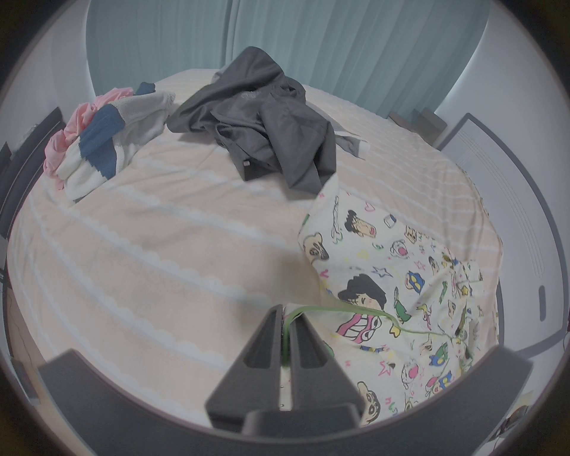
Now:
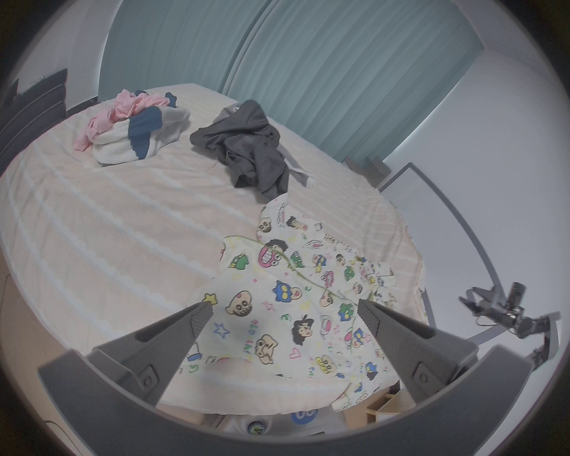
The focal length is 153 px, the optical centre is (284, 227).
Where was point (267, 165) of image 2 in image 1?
[291, 131]
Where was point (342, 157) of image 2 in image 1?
[385, 113]
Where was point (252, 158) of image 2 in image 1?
[261, 124]
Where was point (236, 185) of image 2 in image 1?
[246, 177]
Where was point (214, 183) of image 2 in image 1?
[210, 182]
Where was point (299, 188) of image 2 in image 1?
[350, 162]
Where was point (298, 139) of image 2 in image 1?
[329, 97]
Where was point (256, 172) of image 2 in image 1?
[273, 147]
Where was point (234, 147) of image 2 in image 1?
[229, 114]
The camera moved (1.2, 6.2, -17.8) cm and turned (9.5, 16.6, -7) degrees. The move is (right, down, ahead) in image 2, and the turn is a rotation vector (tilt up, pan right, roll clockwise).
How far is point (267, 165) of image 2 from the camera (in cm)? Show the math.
Match in image 1: (291, 131)
Lens distortion: too large to triangulate
Depth by eye ≈ 35.9 cm
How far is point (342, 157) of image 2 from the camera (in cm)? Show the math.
Match in image 1: (385, 113)
Lens distortion: too large to triangulate
Depth by eye ≈ 155.6 cm
